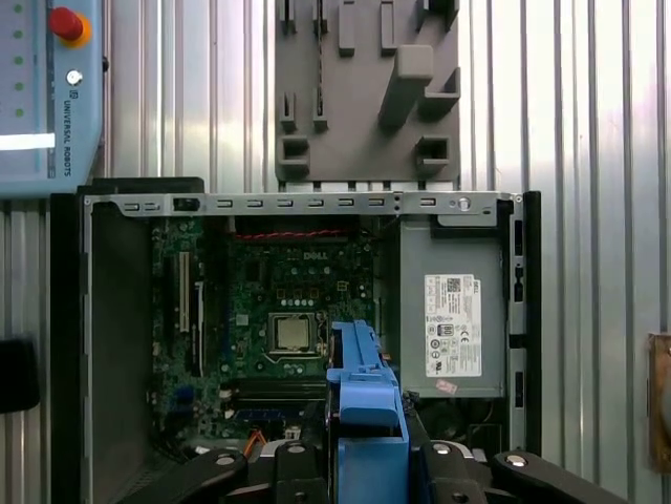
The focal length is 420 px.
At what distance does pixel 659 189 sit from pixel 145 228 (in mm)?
579

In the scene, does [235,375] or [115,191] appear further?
[235,375]

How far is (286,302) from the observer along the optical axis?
45.3cm

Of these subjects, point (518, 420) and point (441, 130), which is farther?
point (441, 130)

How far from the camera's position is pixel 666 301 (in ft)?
1.543

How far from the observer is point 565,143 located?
0.473 m

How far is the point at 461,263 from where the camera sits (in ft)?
1.034

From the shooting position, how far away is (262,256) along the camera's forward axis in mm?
456

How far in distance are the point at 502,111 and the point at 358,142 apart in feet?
0.561

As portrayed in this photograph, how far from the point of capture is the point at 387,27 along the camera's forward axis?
0.457m

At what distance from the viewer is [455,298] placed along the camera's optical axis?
0.315m

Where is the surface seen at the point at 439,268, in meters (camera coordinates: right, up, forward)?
(0.080, -0.008, 0.315)

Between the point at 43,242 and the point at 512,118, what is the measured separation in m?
0.557

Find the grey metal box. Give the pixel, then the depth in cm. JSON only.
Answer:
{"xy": [452, 306], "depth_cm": 31.5}

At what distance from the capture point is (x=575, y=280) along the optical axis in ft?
1.544

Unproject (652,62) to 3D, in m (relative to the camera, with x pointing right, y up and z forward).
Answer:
(0.367, 0.225, 0.474)

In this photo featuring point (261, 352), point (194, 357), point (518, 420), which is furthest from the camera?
point (261, 352)

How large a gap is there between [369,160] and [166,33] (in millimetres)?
276
